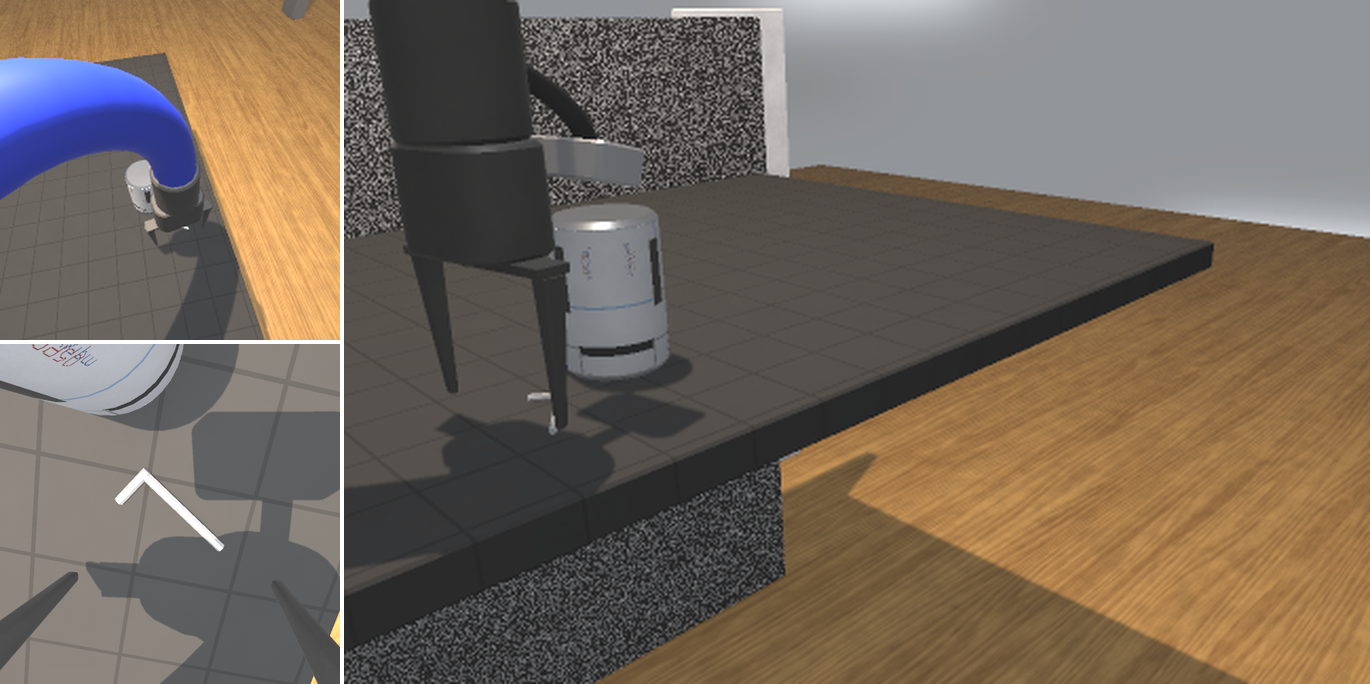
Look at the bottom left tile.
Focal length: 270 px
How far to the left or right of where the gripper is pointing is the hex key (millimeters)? left by 2 millimeters
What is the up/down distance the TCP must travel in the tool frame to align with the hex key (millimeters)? up by 39 millimeters
